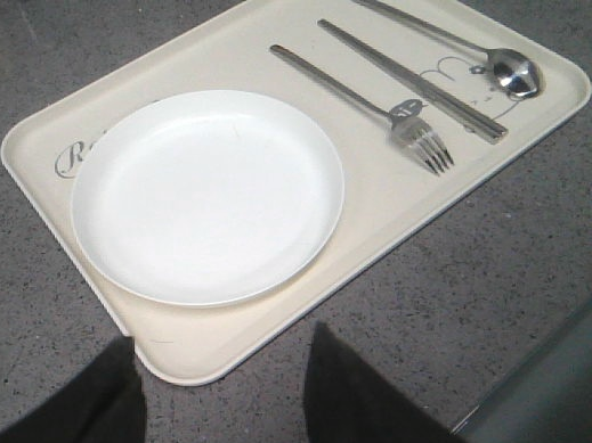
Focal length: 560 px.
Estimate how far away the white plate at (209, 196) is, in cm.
37.7
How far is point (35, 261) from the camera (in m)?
0.379
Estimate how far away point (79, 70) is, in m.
0.489
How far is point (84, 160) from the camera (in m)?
0.397
